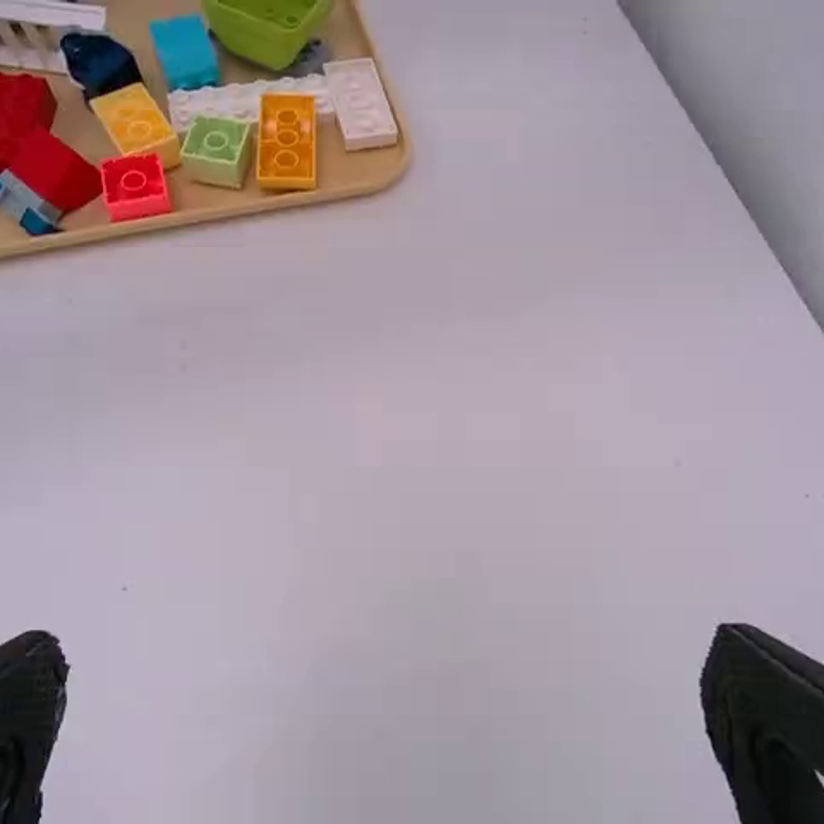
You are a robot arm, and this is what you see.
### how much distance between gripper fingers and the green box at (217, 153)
345 mm.

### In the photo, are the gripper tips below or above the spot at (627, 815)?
Above.

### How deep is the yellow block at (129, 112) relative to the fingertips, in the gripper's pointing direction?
343 mm.

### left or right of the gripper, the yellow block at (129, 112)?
Left.

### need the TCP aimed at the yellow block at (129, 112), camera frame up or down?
Up.

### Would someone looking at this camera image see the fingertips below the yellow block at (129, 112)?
Yes.

